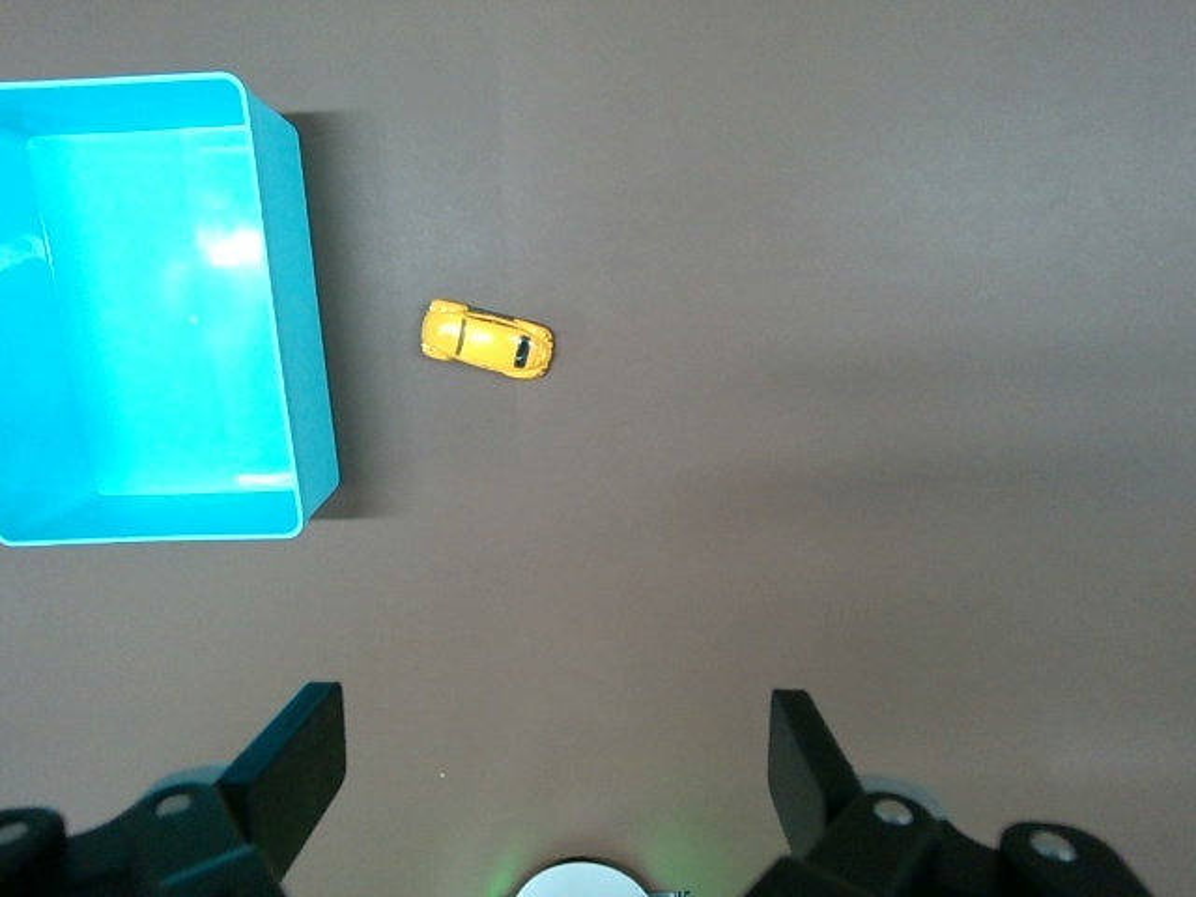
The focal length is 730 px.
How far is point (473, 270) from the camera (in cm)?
58.9
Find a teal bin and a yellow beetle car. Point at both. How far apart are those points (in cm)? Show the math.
Teal bin: pixel (154, 311), depth ≈ 59.8 cm
Yellow beetle car: pixel (486, 342), depth ≈ 56.9 cm
Offset in the image plane ≈ 28.5 cm
Depth offset = 59.8 - 56.9 = 2.9 cm
Straight-line distance = √(offset in the image plane² + depth offset²) = √(28.5² + 2.9²) = 28.6 cm
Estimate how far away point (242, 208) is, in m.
0.580
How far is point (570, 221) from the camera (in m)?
0.578
